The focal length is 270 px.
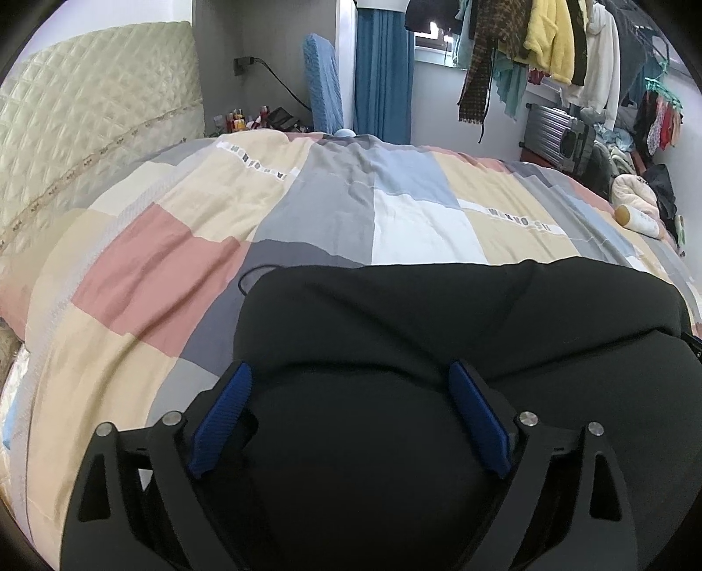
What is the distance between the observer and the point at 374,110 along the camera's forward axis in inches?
59.80

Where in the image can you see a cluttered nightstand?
(250,119)

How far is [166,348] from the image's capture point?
8.19 inches

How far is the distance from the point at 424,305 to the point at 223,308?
202 mm

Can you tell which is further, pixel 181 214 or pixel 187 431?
pixel 181 214

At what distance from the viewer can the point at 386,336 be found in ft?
0.429

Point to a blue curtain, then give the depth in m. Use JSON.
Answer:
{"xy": [382, 75], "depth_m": 1.347}

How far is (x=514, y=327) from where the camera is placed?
0.448ft

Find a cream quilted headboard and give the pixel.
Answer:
[88, 110]

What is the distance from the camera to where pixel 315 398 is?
4.30 inches

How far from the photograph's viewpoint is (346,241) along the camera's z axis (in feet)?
1.114

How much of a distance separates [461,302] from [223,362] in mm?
186

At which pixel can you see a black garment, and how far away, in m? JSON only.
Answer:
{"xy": [439, 316], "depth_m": 0.135}

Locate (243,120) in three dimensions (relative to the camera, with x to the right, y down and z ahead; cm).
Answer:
(-42.6, -68.6, 88.0)

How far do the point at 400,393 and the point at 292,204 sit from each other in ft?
1.118

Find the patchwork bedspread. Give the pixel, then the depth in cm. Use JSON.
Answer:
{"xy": [176, 264], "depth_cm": 27.7}

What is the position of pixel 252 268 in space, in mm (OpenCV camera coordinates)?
(-109, -24, 295)

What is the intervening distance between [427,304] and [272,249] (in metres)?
0.231

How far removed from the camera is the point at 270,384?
115 mm

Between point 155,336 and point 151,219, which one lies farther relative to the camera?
point 151,219

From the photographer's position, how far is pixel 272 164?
47.2cm

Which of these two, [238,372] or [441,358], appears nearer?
[238,372]

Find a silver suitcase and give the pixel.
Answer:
(557, 136)
